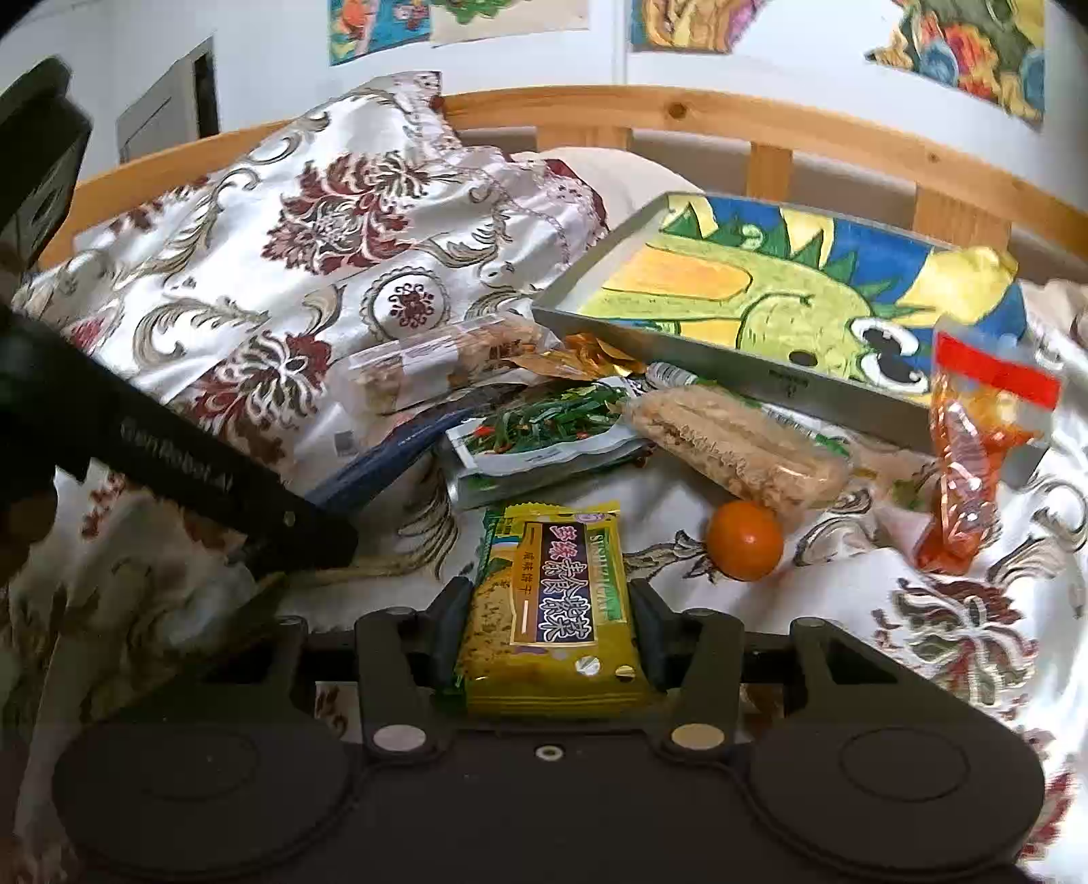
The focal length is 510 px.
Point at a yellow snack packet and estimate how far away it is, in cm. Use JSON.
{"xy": [555, 604], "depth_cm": 12.4}
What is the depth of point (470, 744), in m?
0.055
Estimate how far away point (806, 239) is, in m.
0.391
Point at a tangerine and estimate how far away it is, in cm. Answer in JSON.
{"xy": [744, 540], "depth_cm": 18.7}
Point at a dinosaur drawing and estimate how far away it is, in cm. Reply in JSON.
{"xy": [782, 323], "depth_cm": 33.2}
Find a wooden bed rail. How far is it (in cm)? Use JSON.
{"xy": [748, 115], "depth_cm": 40.6}
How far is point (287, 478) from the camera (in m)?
0.245
